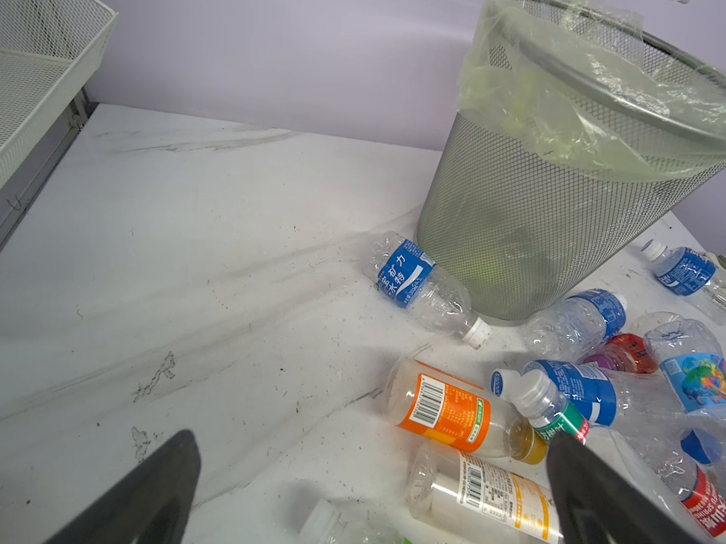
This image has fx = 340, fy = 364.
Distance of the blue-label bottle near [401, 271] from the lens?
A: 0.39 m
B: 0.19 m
A
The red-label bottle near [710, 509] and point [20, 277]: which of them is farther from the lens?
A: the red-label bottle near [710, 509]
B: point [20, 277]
B
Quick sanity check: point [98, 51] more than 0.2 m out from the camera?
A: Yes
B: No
A
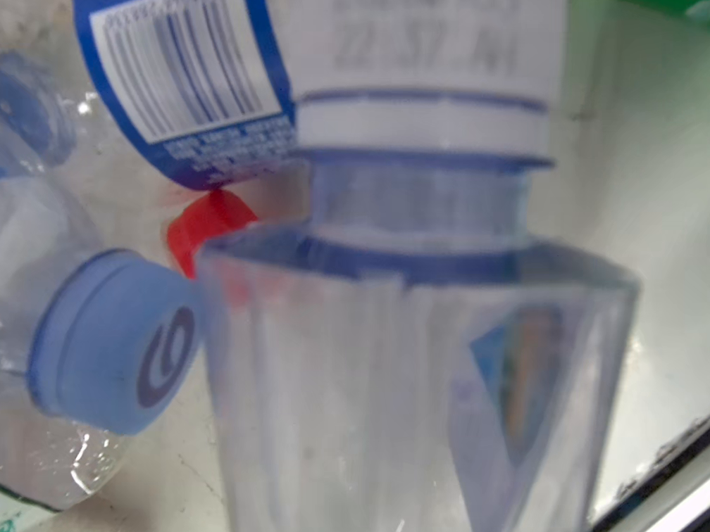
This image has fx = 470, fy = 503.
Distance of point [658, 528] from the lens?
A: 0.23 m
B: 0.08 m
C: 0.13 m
C
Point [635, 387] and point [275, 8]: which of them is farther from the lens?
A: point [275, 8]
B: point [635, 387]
B
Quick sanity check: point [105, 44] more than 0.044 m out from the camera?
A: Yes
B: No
A
